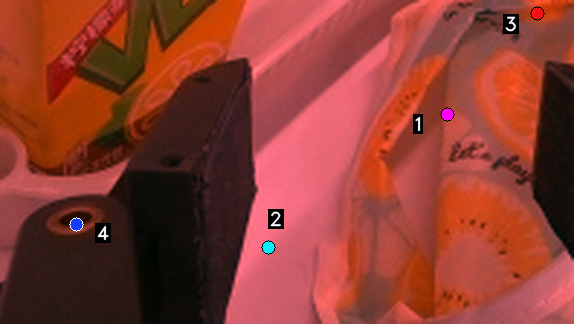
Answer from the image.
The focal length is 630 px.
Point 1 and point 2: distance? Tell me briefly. Just about 65 millimeters.
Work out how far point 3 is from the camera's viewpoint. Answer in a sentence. It's 203 millimeters away.
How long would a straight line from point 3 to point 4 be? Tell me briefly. ~177 millimeters
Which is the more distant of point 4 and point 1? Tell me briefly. Farther: point 1
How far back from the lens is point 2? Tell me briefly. Roughly 188 millimeters.
